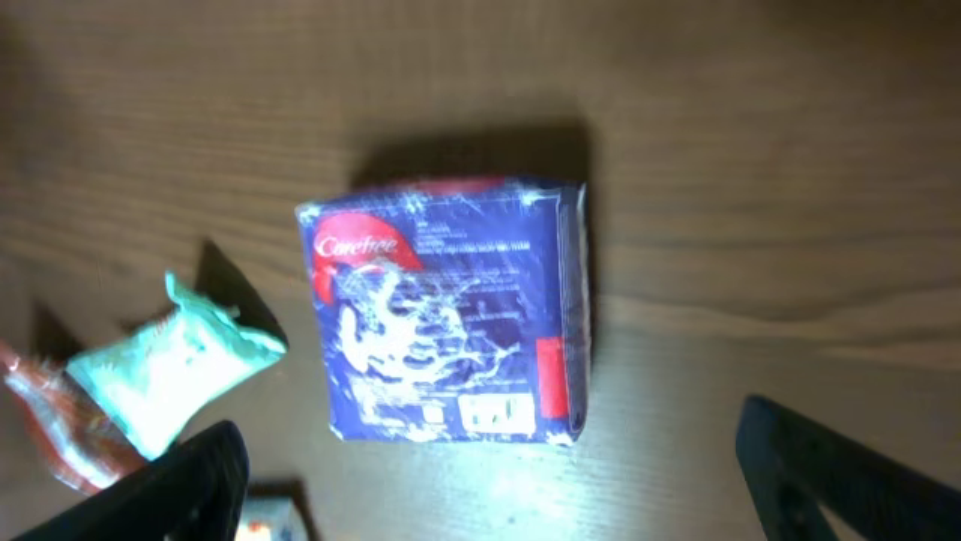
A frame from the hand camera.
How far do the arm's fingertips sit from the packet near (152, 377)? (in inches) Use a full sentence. The distance from the fingertips to the packet near (152, 377) is 11.2 in.
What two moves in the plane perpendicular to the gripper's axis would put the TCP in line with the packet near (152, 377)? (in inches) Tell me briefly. You'd move 7.9 in left and 4.4 in down.
